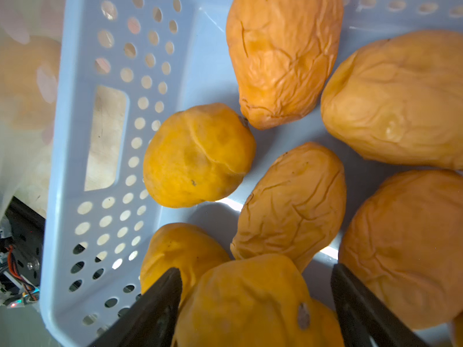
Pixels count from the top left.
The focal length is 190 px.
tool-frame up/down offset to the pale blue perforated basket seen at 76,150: 43 mm up
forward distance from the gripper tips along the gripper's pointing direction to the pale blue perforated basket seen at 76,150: 47 mm
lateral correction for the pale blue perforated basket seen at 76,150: 112 mm left
